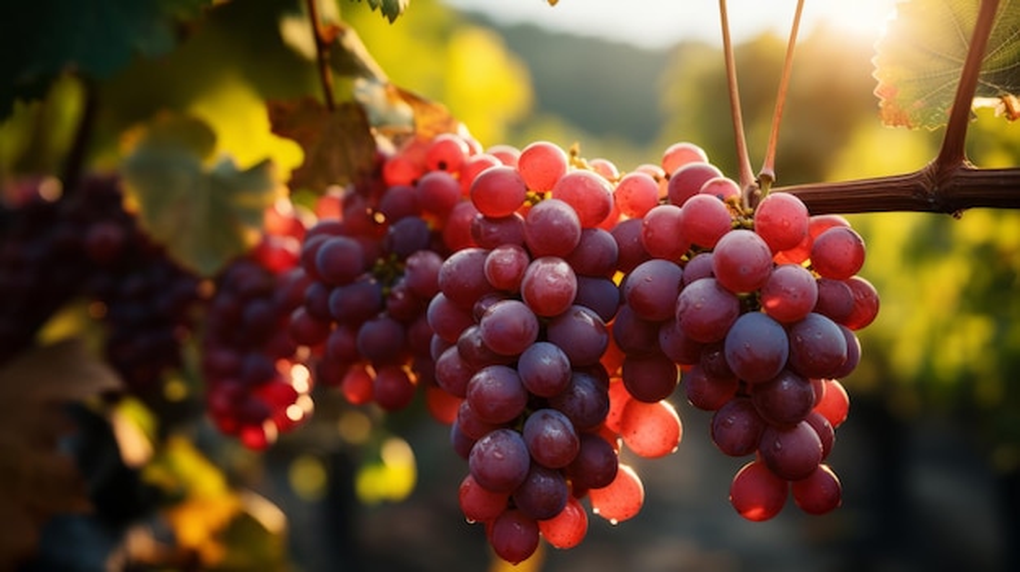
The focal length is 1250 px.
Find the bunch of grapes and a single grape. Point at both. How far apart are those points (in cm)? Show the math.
Bunch of grapes: pixel (546, 354), depth ≈ 35.8 cm
Single grape: pixel (756, 347), depth ≈ 34.4 cm
Offset across the image ≈ 5.7 cm
Depth offset = 35.8 - 34.4 = 1.4 cm
Total distance = √(offset across the image² + depth offset²) = √(5.7² + 1.4²) = 5.9 cm
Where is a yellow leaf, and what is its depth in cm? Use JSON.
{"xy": [196, 194], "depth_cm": 56.0}
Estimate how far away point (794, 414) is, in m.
0.35
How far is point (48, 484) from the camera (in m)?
0.56
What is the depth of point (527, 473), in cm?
35.3
